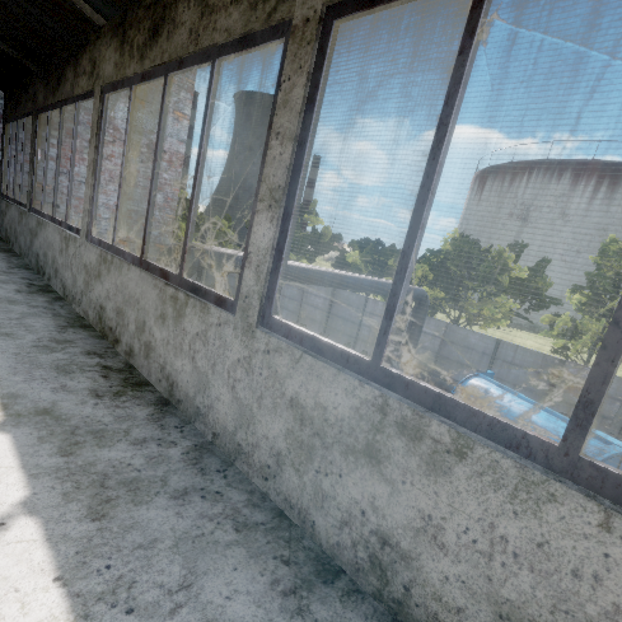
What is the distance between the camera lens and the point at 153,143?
431 inches

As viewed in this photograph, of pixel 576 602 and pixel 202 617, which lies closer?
pixel 576 602

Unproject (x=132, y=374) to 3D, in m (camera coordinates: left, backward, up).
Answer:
(1.43, -3.18, -0.52)

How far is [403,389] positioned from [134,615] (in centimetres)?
121

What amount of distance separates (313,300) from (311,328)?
2071mm

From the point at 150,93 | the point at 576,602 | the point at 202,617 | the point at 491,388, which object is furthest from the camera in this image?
the point at 491,388

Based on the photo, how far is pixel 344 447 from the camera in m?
1.71

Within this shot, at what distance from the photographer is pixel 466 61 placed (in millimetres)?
1491

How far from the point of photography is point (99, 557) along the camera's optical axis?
1429 mm

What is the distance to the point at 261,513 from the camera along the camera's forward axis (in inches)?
74.8

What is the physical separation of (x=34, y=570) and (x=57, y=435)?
94cm

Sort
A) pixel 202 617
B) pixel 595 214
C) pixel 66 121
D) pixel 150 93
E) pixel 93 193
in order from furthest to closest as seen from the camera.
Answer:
pixel 595 214, pixel 150 93, pixel 66 121, pixel 93 193, pixel 202 617

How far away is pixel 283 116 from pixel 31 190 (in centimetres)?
632

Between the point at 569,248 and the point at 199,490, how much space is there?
285ft

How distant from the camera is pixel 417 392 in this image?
59.7 inches

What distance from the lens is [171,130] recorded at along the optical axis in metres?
11.2

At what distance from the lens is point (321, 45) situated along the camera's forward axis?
6.59 ft

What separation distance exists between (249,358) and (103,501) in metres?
0.97

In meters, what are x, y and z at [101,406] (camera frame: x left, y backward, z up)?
(1.36, -2.55, -0.62)

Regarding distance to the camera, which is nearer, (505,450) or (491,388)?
(505,450)

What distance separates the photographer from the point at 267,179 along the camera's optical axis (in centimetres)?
219

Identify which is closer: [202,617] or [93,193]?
[202,617]

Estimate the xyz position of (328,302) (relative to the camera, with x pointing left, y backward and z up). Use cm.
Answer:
(-121, -2885, 52)
